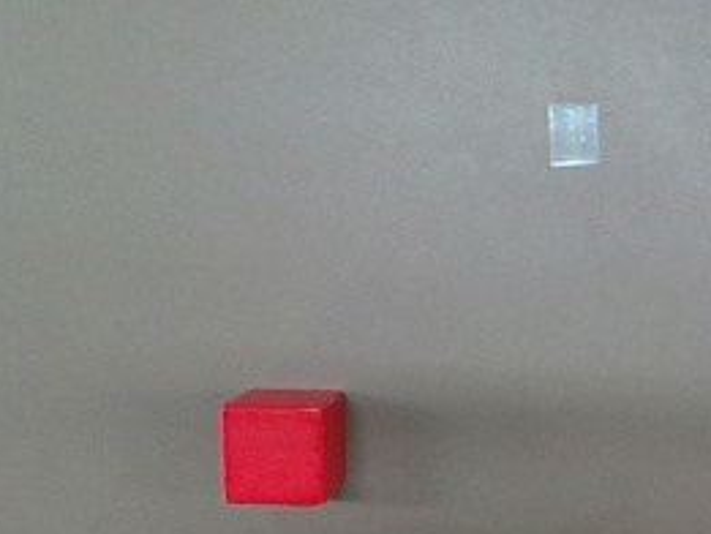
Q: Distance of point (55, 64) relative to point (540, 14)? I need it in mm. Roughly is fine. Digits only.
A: 240
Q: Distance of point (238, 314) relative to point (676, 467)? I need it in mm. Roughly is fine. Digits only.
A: 238
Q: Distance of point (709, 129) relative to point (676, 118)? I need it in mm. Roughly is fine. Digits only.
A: 17
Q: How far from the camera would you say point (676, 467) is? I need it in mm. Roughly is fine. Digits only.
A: 519
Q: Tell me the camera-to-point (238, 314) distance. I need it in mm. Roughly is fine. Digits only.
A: 560
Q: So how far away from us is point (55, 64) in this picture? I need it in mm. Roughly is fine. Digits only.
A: 570
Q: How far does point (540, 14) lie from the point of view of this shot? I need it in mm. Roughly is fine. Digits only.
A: 521
